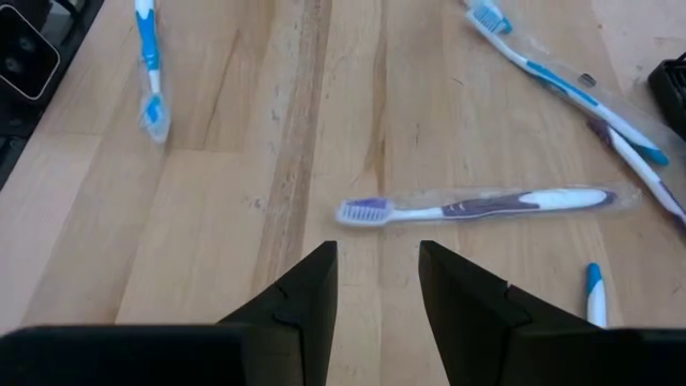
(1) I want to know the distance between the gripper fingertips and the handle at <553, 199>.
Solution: 0.162 meters.
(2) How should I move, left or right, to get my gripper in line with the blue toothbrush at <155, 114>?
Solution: Left.
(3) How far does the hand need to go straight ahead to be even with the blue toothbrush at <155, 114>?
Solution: 0.122 meters.
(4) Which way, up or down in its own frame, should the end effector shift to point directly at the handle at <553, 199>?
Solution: Down.
